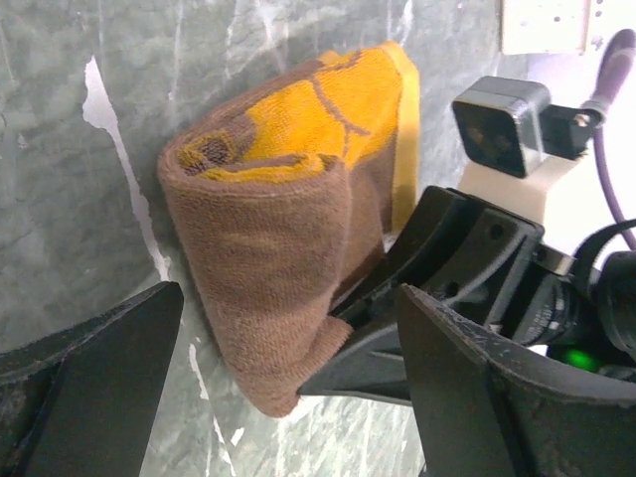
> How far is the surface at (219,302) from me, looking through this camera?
6.1 inches or so.
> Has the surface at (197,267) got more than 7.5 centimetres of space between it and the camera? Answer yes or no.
Yes
